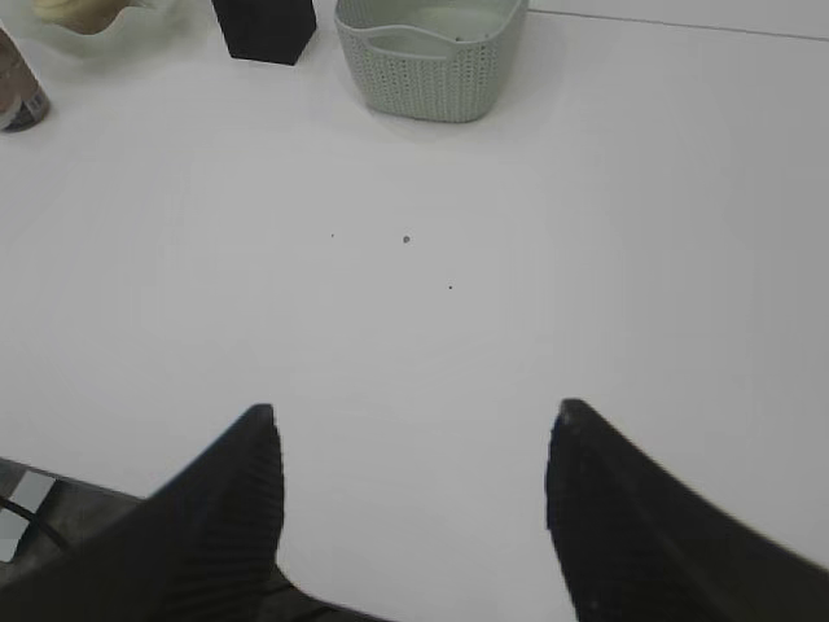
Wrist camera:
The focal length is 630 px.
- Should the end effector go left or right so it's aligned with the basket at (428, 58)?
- Right.
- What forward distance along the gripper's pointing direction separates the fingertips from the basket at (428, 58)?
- 444mm.
